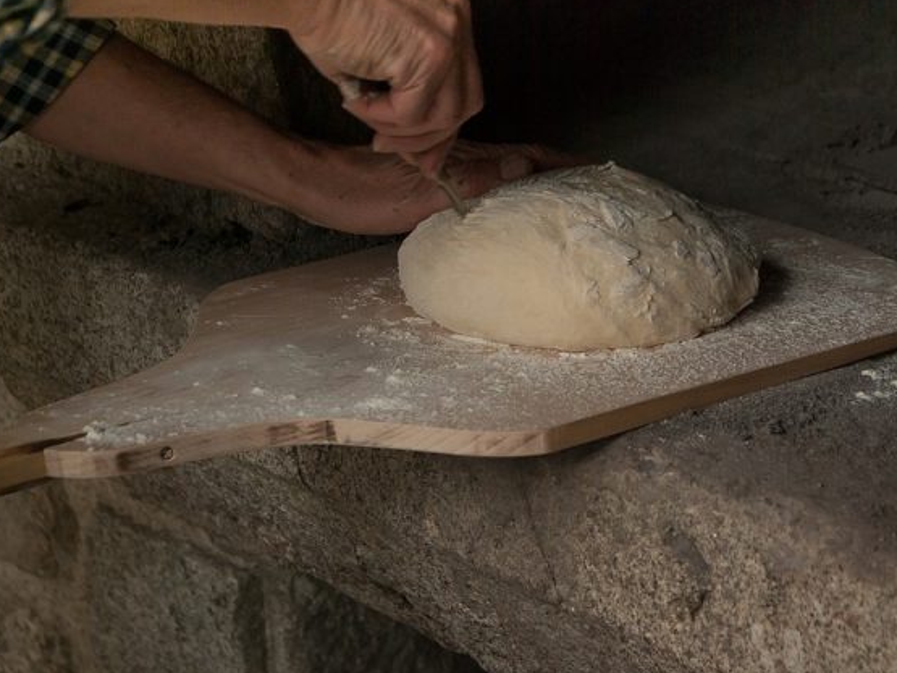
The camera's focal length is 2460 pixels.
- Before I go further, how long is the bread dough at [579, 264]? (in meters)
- Maybe 0.23 m.
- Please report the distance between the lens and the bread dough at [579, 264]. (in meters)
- 1.57 m.
